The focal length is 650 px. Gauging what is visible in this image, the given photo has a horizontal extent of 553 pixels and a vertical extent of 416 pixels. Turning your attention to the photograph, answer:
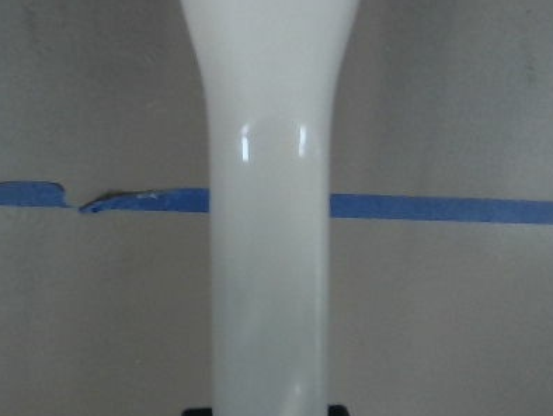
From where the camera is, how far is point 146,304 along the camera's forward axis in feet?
0.825

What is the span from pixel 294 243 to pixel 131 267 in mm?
130

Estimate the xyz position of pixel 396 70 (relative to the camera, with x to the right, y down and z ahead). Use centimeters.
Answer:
(3.9, -4.5, 22.0)

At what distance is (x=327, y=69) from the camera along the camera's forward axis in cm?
12.7

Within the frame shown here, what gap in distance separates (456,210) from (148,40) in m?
0.129

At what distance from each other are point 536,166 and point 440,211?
0.037 m

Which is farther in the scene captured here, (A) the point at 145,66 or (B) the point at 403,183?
(B) the point at 403,183

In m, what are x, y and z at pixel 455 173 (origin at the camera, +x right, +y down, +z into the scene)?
(0.064, -0.012, 0.243)

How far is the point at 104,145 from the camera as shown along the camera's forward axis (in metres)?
0.217

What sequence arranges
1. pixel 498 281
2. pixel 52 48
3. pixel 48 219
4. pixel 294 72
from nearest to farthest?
pixel 294 72 → pixel 52 48 → pixel 48 219 → pixel 498 281

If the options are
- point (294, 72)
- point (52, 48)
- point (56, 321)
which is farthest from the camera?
point (56, 321)

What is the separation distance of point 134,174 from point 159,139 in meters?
0.016

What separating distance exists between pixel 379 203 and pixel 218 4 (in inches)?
5.38

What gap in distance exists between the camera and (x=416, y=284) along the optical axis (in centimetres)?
26.5

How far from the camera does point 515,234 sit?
0.853 feet

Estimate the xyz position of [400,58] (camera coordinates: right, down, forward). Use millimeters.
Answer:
(40, -49, 218)

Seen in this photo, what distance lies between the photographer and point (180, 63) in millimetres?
208

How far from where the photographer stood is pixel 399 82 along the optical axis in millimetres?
222

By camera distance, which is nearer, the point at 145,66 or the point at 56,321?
the point at 145,66

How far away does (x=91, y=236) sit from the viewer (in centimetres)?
23.3

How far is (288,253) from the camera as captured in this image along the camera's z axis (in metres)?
0.127

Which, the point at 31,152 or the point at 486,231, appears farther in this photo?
the point at 486,231

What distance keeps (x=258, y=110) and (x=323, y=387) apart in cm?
5.8
